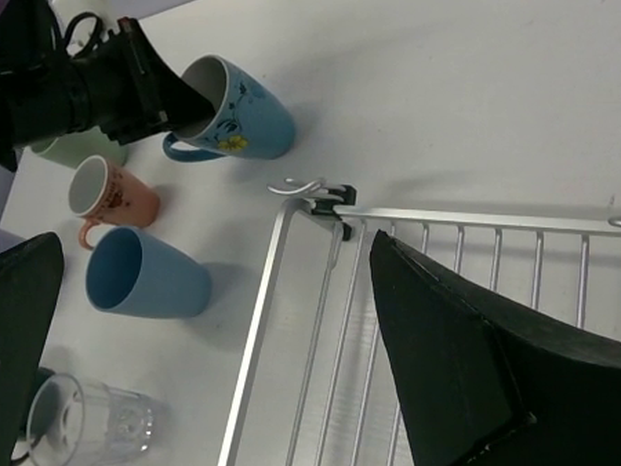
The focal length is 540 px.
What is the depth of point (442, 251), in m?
0.408
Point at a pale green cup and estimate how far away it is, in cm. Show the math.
Pixel: (71, 148)
Endpoints: (32, 151), (120, 146)
Span in the image = √((120 − 32)² + (151 − 146)²) = 88 px
Actual span ≈ 10.6 cm
Depth = focal length × actual span / span in the image = 540 × 10.6 / 88 = 65.0 cm
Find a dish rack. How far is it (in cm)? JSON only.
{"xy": [347, 461], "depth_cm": 39.6}
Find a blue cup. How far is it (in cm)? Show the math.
Pixel: (251, 126)
Endpoints: (229, 61), (229, 155)
Span in the image = 155 − 61 = 94 px
Actual span ≈ 8.5 cm
Depth = focal length × actual span / span in the image = 540 × 8.5 / 94 = 48.8 cm
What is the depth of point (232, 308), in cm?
51.4
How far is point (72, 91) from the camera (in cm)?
40.1
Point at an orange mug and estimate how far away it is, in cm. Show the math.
Pixel: (106, 195)
Endpoints: (72, 210), (141, 182)
Span in the image = √((141 − 72)² + (210 − 182)²) = 74 px
Actual span ≈ 8.0 cm
Depth = focal length × actual span / span in the image = 540 × 8.0 / 74 = 58.4 cm
